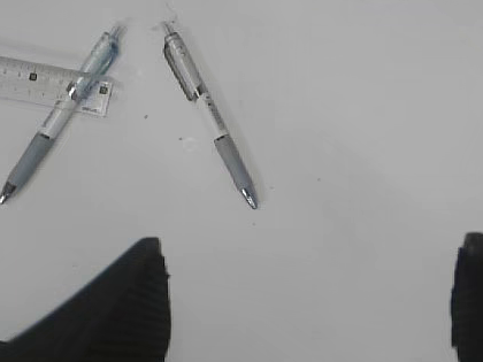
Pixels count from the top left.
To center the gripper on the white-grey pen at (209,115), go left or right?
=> Easy: left.
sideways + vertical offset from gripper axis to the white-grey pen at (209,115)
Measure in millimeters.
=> Move 65 mm left and 80 mm down.
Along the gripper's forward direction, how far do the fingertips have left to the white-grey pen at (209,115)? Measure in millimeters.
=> The white-grey pen at (209,115) is 270 mm ahead.
